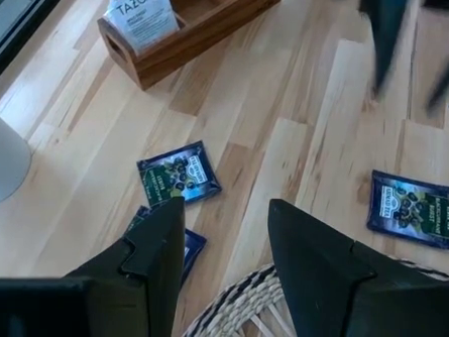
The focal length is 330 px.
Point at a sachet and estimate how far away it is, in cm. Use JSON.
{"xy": [179, 172], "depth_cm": 35.2}
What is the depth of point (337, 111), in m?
0.38
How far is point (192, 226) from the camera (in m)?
0.33
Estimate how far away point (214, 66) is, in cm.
42.0
